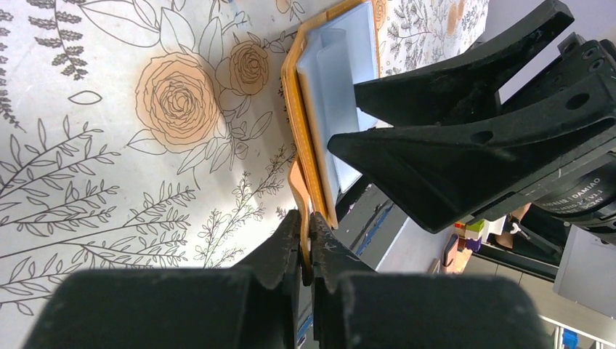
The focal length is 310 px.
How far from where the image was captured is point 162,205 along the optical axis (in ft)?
0.44

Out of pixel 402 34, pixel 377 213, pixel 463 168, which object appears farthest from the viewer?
pixel 377 213

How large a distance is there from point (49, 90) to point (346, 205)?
224 mm

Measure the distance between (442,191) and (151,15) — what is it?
0.15 m

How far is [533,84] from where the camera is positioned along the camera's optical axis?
16.4 centimetres

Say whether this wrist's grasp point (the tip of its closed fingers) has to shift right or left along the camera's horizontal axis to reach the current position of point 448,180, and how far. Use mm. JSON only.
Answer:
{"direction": "right", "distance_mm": 73}

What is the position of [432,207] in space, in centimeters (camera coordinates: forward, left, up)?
(17.3, -6.8, -1.6)

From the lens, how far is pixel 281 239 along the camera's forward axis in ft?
0.34

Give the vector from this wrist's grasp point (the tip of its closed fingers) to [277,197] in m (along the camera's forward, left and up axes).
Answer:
(0.047, 0.018, 0.006)

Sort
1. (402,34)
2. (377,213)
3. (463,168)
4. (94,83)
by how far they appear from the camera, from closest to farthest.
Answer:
(94,83) < (463,168) < (402,34) < (377,213)

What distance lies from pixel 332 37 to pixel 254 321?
181 millimetres

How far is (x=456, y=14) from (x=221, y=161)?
0.42 meters

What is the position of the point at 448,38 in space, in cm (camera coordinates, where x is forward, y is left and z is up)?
(41.1, -18.4, 18.5)

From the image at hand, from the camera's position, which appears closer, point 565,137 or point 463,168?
point 565,137

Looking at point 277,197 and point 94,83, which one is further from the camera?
point 277,197

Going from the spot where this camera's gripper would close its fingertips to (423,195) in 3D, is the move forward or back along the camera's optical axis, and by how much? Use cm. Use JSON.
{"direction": "forward", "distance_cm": 2.2}

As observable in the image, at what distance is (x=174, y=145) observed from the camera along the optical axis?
13.2 centimetres

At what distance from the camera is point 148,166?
0.410 feet

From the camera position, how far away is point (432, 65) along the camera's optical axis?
19.1cm

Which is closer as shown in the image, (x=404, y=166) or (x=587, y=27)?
(x=404, y=166)

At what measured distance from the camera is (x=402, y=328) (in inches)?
1.19

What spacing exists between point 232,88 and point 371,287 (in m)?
0.14

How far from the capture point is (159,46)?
0.388 feet

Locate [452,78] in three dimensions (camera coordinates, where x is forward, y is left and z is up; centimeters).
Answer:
(18.2, -8.4, 5.8)

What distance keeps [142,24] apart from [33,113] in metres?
0.05

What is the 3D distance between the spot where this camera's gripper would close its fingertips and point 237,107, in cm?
6.3

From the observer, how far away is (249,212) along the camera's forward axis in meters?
0.18
